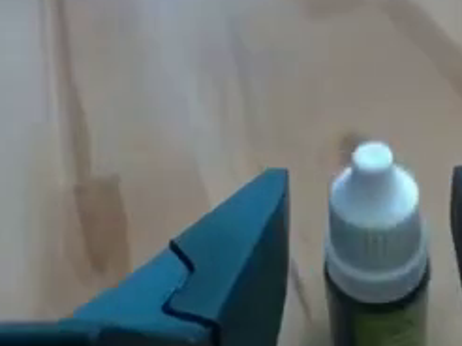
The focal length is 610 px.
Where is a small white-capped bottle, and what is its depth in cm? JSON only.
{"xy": [376, 243], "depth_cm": 9.5}
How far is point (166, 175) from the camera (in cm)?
16.0
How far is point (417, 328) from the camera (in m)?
0.109
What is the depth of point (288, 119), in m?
0.174
